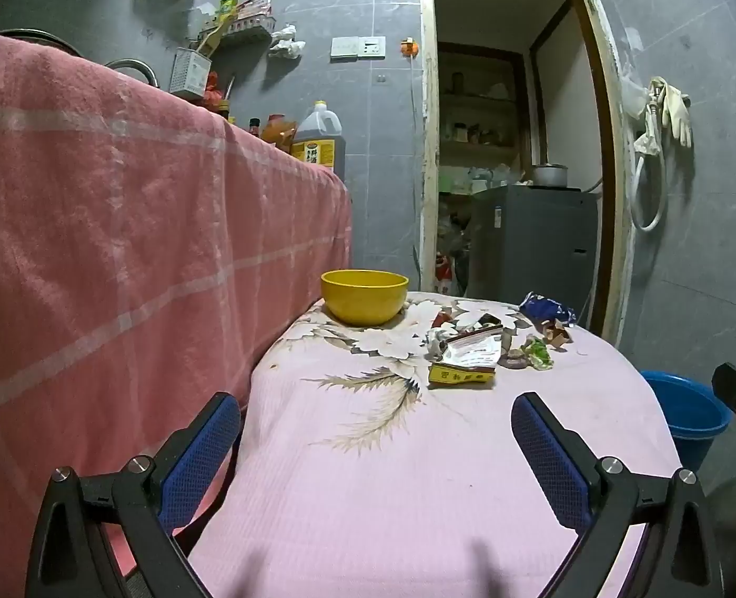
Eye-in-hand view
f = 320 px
Operator: How far does the yellow bowl at pixel (364, 295) sit from the pink-covered table at pixel (370, 500)?
Robot: 314 millimetres
Operator: How far does the oil jug at pixel (321, 140) sit from the yellow-and-white packet at pixel (467, 361)?
Robot: 674 millimetres
Operator: How far does the crumpled blue wrapper at pixel (547, 309) sit from pixel (212, 297)?
Robot: 437 millimetres
Operator: How far does pixel (245, 301) sit from pixel (386, 46)?
Robot: 943 millimetres
Operator: How far does pixel (431, 242) sit from pixel (491, 472)?
Robot: 807 millimetres
Operator: How far does pixel (250, 246) sit from pixel (584, 256)?
Robot: 1433 millimetres
Operator: What's the z-distance of the oil jug at pixel (321, 140) from the camera?
Robot: 735 millimetres
Operator: Camera-wise, the yellow bowl at pixel (364, 295) or pixel (491, 472), which is closer?
Robot: pixel (491, 472)
